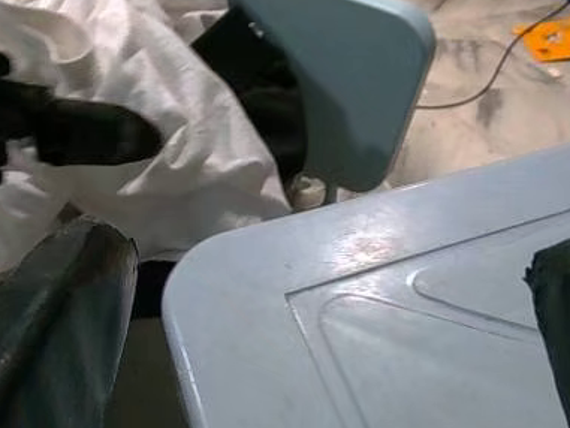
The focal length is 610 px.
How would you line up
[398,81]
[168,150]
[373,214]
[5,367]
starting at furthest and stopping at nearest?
[398,81] > [168,150] > [373,214] > [5,367]

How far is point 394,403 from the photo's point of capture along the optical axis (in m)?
0.16

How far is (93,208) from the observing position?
0.36m

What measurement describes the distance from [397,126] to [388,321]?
358 millimetres

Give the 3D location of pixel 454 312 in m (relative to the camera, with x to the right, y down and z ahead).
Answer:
(0.053, 0.031, 0.190)

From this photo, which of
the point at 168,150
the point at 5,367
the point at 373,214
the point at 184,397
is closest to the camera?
the point at 5,367

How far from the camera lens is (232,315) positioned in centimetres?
18.6

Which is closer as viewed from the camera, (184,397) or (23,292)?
(23,292)

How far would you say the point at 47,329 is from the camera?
0.07 meters

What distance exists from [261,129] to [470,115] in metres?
1.07

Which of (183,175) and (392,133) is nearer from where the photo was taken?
(183,175)

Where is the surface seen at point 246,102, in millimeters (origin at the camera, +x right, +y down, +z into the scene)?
(-27, -77, 428)

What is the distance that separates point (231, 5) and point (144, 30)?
18.0 centimetres

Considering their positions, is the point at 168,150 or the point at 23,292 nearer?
the point at 23,292

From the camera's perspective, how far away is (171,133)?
0.35m

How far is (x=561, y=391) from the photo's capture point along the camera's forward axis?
94mm

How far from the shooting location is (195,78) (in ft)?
1.22

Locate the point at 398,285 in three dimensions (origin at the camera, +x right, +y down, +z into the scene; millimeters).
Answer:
(37, 23, 197)

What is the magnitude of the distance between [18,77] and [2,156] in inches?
3.48

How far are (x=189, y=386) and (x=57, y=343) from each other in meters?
0.11

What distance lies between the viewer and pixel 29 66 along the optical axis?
34.5cm

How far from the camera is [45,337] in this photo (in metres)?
0.07
